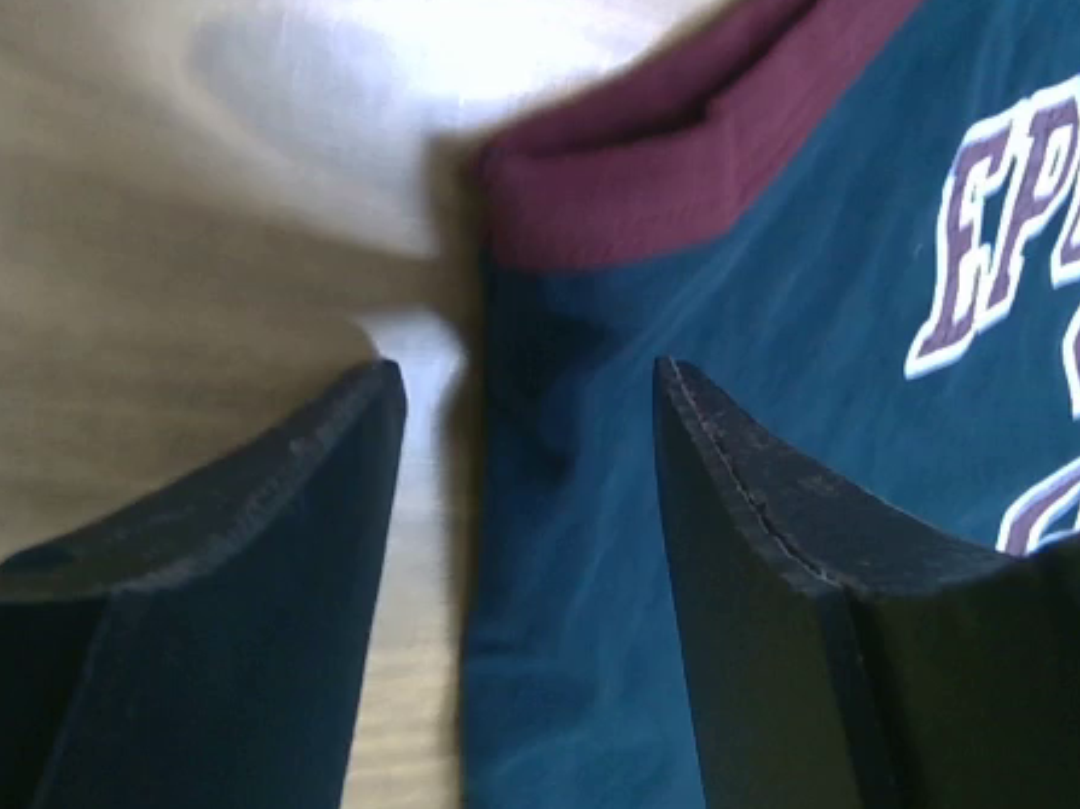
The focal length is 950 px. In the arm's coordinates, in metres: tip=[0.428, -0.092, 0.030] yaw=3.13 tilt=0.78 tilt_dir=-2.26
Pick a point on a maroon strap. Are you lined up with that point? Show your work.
Maroon strap: pixel (643, 167)
Going straight down, the gripper lands at: (493, 357)
Offset right in the image ≈ 0.024 m
Offset up in the image ≈ 0.031 m
Image right, in the arm's axes = (cos(yaw), sin(yaw)) = (cos(3.13), sin(3.13)) = (-1.000, 0.012)
Image up, in the arm's axes = (-sin(yaw), cos(yaw)) = (-0.012, -1.000)
Move = offset right * image right + offset up * image up = 0.024 * (-1.000, 0.012) + 0.031 * (-0.012, -1.000) = (-0.024, -0.031) m
Target = tip + move = (0.428, -0.092) + (-0.024, -0.031) = (0.404, -0.123) m
Length of the move = sqrt((-0.024)^2 + (-0.031)^2) = 0.039 m
Lined up (within 0.02 m)? 0.039 >= 0.02, so no
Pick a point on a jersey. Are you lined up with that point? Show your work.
Jersey: pixel (972, 201)
Going straight down, the gripper lands at: (493, 357)
Offset right in the image ≈ 0.107 m
Offset up in the image ≈ 0.015 m
Image right, in the arm's axes = (cos(yaw), sin(yaw)) = (cos(3.13), sin(3.13)) = (-1.000, 0.012)
Image up, in the arm's axes = (-sin(yaw), cos(yaw)) = (-0.012, -1.000)
Move = offset right * image right + offset up * image up = 0.107 * (-1.000, 0.012) + 0.015 * (-0.012, -1.000) = (-0.107, -0.014) m
Target = tip + move = (0.428, -0.092) + (-0.107, -0.014) = (0.321, -0.106) m
Length of the move = sqrt((-0.107)^2 + (-0.014)^2) = 0.108 m
Lined up (within 0.02 m)? 0.108 >= 0.02, so no
